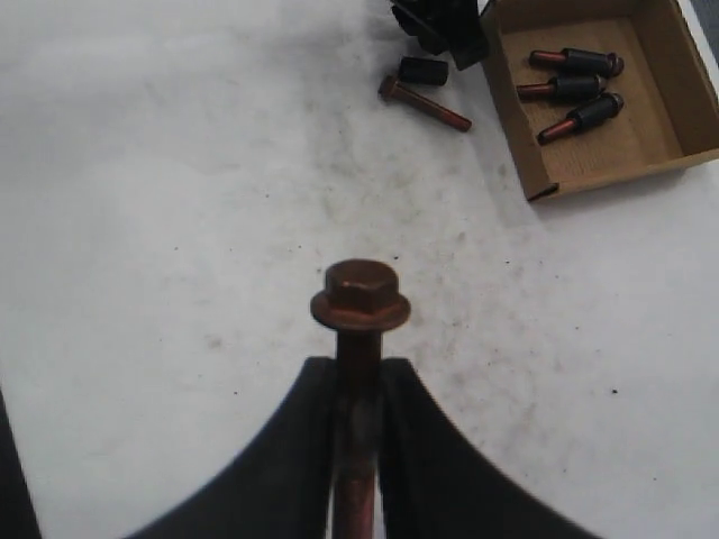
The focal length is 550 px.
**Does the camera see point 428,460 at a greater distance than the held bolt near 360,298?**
No

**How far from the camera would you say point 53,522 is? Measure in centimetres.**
Its depth is about 31cm.

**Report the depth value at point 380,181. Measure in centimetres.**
Estimated at 39cm.

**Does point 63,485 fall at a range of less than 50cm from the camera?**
Yes

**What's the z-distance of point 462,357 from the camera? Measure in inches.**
15in.

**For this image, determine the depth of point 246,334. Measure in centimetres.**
Point 246,334 sits about 35cm away.

